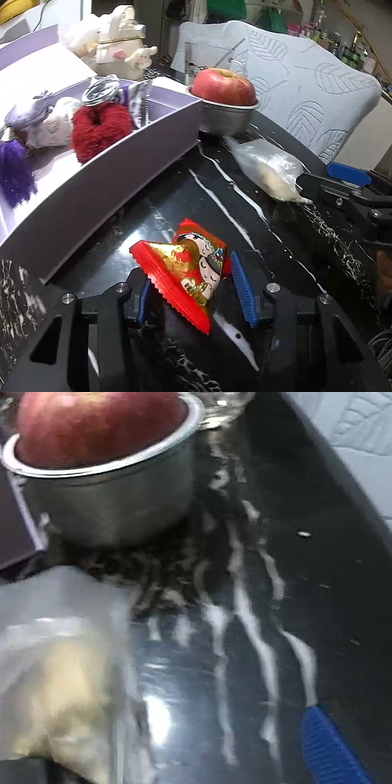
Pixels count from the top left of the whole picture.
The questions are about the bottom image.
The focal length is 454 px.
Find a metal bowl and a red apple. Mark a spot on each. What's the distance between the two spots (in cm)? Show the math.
Metal bowl: pixel (114, 498), depth ≈ 19.0 cm
Red apple: pixel (99, 410), depth ≈ 17.3 cm
Gap across the image ≈ 3.4 cm
Depth gap = 19.0 - 17.3 = 1.7 cm
Total distance = √(gap across the image² + depth gap²) = √(3.4² + 1.7²) = 3.8 cm
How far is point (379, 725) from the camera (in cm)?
13.2
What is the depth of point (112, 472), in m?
0.176
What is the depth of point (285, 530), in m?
0.213
